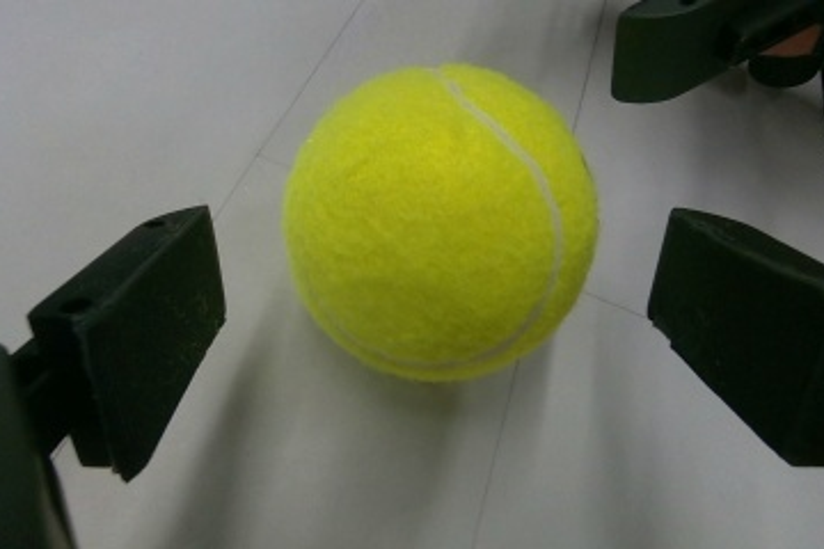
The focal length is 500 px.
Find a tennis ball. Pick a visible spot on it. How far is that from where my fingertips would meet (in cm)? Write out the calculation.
Where the fingertips would meet: at (426, 253), depth ≈ 10.8 cm
Tennis ball: at (440, 200), depth ≈ 7.9 cm
Forward = object depth - fingertip depth = 7.9 - 10.8 = -2.9 cm
Right of the fingertips ≈ 0.1 cm
Down from the fingertips ≈ -0.7 cm
Distance = √(forward² + right² + down²) = √((-2.9)² + 0.1² + (-0.7)²) = 3.0 cm
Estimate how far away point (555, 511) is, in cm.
12.1
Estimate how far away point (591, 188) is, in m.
0.095
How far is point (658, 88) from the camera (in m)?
0.103
